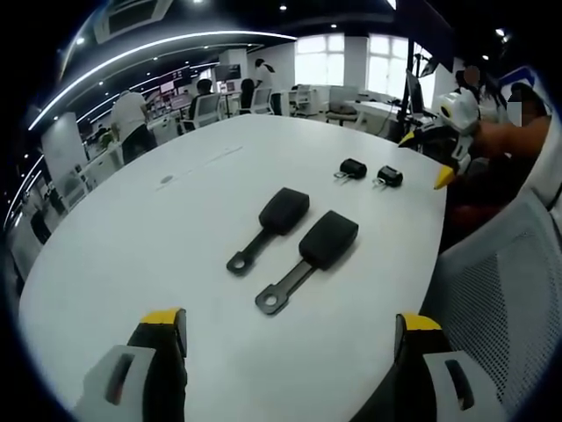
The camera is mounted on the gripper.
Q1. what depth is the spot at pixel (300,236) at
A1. 10.1 in

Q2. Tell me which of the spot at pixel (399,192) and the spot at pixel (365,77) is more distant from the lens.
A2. the spot at pixel (365,77)

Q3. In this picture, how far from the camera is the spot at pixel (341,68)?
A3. 128.4 in

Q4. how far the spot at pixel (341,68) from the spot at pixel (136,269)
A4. 204.4 in

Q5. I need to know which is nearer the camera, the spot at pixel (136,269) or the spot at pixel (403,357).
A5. the spot at pixel (403,357)

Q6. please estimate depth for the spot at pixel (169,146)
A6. 24.7 in

